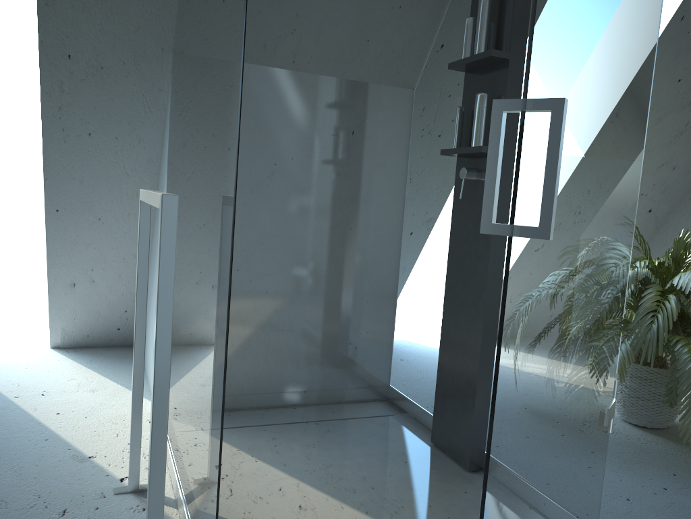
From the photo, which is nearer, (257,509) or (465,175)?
(257,509)

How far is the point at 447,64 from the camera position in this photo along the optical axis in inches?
91.8

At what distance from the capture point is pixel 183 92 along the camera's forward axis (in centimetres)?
184

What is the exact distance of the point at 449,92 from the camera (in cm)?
231

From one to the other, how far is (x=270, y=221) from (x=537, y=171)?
1780 mm

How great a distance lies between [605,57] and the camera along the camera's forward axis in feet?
3.12

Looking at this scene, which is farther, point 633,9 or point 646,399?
point 646,399

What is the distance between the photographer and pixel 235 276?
238 centimetres

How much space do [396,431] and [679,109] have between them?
2.21m

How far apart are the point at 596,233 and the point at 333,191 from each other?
1524mm

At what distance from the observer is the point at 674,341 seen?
87.0 inches

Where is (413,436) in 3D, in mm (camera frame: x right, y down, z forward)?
(263, 681, 2299)

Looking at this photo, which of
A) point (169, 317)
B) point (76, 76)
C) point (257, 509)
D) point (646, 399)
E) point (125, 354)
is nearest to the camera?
point (169, 317)

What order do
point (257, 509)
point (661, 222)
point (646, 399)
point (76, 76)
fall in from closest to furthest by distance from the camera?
1. point (257, 509)
2. point (76, 76)
3. point (646, 399)
4. point (661, 222)

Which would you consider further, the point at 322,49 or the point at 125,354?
the point at 125,354

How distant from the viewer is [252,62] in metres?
2.30

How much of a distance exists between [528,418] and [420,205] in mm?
1744

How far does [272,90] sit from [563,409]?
5.73 feet

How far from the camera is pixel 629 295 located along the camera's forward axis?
2.43 metres

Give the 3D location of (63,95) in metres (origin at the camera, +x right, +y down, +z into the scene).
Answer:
(-1.03, -0.60, 2.20)

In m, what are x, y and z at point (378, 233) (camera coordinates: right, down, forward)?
(0.14, -0.11, 2.59)

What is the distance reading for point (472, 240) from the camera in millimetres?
2030

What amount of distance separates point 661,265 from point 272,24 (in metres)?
1.95
